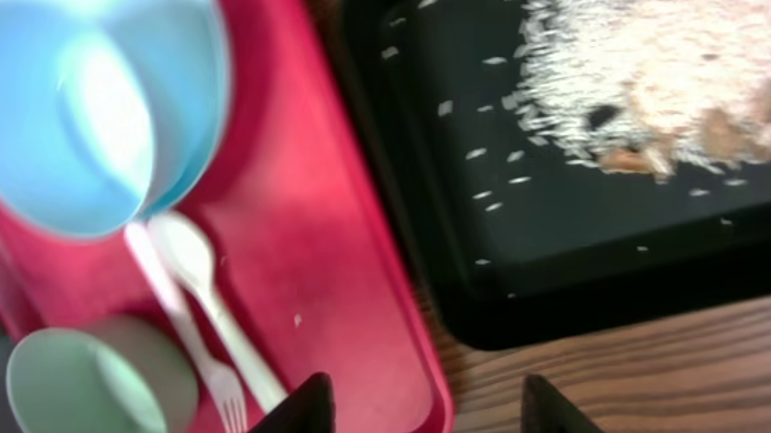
Operator: The gripper must shift which way to line up with the red tray at (x=283, y=206), left or right?
(1) left (2) right
Robot: (1)
Operator: What's the along-axis gap between the gripper tips and the white spoon at (x=184, y=248)?
(1) 174 mm (2) 101 mm (3) 58 mm
Robot: (1)
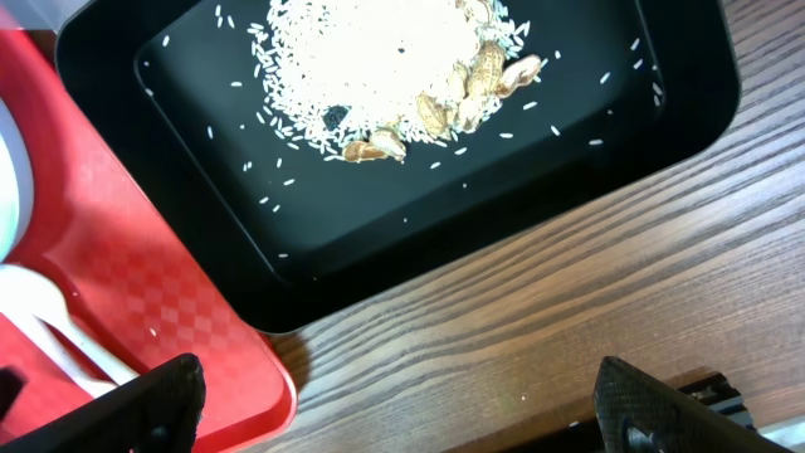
Operator: The gripper must shift which way to line up with the black tray at (x=375, y=220), left or right?
(1) right (2) left
Robot: (2)
Operator: What's the along-axis gap between the gripper tips and the black tray at (x=375, y=220)?
(1) 270 mm (2) 153 mm
Robot: (2)
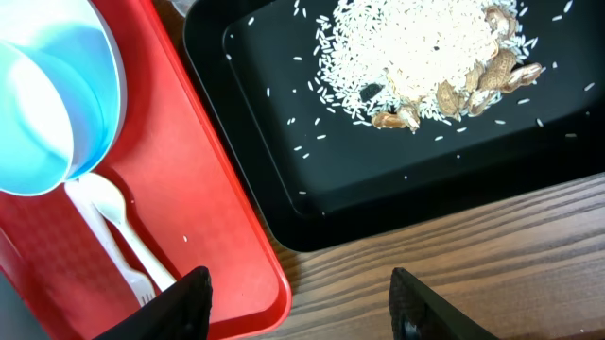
Operator: The gripper must shift which way to line up with the black tray at (x=362, y=201), left or right?
(1) left (2) right
Robot: (2)
Operator: What's the along-axis gap between the gripper tips and the black tray at (x=362, y=201)?
(1) 38 mm (2) 144 mm (3) 281 mm (4) 74 mm
Robot: (2)
